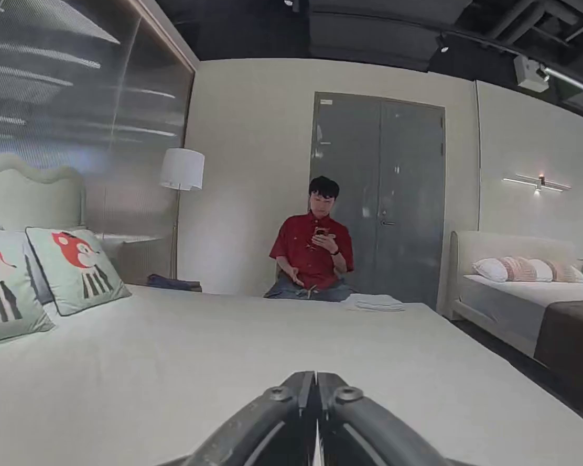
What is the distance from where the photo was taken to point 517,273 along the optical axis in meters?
2.202

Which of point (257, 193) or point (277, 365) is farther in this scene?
point (257, 193)

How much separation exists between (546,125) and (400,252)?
2.644 meters

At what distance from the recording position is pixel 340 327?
101.3cm

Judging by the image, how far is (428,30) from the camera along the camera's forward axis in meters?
2.168

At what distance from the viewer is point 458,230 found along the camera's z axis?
275.5 centimetres

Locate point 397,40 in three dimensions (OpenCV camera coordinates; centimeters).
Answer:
(99.9, -193.6, 245.2)

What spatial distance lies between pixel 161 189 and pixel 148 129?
1.914 ft

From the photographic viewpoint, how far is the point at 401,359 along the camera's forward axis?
0.728 m

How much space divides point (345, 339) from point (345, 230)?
116.0 centimetres

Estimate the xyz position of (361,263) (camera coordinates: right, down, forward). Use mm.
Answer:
(711, 313, 2964)

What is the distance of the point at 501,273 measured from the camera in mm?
2232

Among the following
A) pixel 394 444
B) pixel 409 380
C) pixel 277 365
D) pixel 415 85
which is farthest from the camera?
pixel 415 85

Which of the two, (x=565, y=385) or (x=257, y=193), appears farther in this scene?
(x=257, y=193)

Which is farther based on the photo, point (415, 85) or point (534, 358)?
point (415, 85)

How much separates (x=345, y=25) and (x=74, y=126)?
2.391m

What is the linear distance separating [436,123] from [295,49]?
5.856ft

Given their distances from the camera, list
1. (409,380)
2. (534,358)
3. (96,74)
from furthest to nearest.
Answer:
(96,74) → (534,358) → (409,380)

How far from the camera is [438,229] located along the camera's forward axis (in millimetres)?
2885

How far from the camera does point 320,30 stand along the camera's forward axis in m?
2.492

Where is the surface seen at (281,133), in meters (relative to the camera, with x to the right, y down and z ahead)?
(-0.117, -1.032, 3.011)

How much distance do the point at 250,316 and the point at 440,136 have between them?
285.6 centimetres

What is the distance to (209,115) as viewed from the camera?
3080 mm
